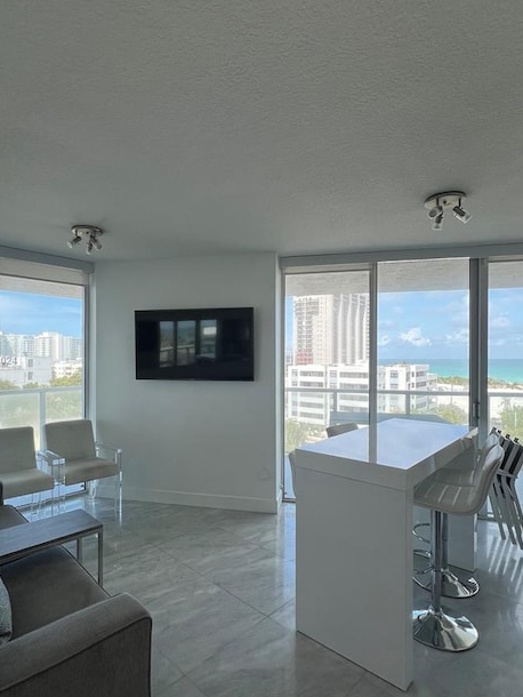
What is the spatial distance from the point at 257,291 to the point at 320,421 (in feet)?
5.06

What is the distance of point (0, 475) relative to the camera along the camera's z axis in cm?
347

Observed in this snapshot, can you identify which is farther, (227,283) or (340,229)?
(227,283)

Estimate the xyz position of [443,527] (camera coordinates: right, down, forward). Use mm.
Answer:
(1036, 1027, 2508)

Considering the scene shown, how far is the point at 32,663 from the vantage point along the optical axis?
115 centimetres

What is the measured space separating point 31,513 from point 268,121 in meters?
3.82

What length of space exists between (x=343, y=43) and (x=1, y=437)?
150 inches

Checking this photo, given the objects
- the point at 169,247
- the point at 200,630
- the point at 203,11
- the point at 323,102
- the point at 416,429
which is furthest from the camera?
the point at 169,247

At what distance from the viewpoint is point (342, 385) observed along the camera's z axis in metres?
4.45

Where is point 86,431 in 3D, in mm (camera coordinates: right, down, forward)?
(-1774, 837, 4194)

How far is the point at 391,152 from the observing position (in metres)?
2.14

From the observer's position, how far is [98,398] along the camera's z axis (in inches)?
180

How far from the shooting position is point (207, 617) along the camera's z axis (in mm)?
2365

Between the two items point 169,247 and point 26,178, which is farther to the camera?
point 169,247

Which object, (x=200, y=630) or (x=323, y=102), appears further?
(x=200, y=630)

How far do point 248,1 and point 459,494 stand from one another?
228cm

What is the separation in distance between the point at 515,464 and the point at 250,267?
8.92 ft

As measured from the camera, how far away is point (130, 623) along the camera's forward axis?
4.42 feet

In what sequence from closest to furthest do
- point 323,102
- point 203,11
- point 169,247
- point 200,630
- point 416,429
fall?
1. point 203,11
2. point 323,102
3. point 200,630
4. point 416,429
5. point 169,247

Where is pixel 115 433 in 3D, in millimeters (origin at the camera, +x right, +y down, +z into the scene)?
(-1580, 921, 4514)

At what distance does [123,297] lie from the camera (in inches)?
177

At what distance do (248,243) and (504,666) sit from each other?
129 inches

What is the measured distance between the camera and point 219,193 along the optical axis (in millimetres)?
2638
